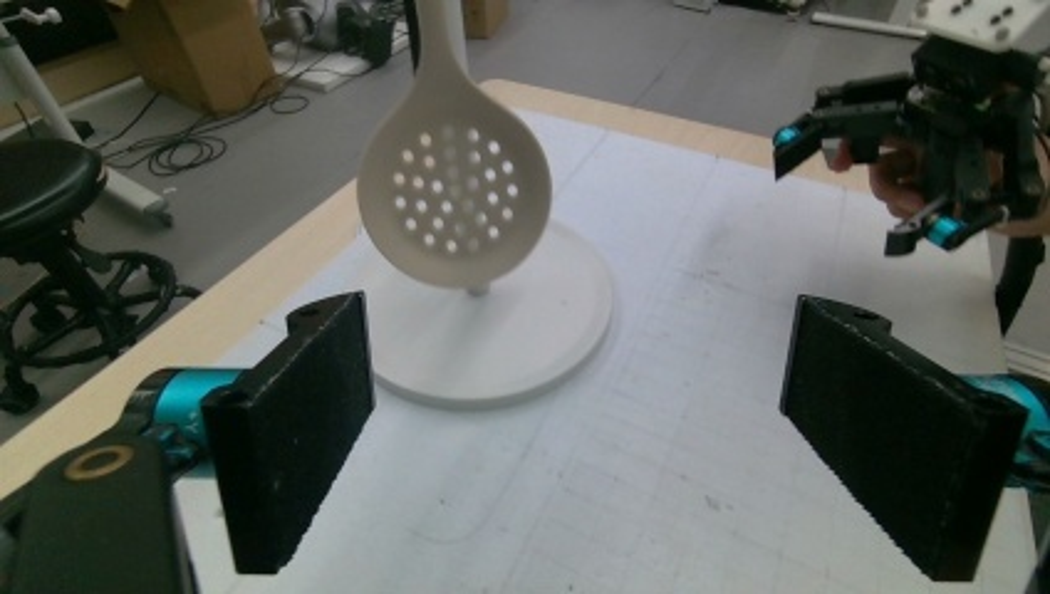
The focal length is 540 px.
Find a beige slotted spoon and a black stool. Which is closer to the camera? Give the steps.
Beige slotted spoon: at (454, 179), depth ≈ 27.8 cm
Black stool: at (90, 308), depth ≈ 109.9 cm
Compare the depths: 27.8 < 109.9
Closer: beige slotted spoon
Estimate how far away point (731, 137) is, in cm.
63.7
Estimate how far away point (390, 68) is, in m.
2.264
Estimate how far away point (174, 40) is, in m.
1.790
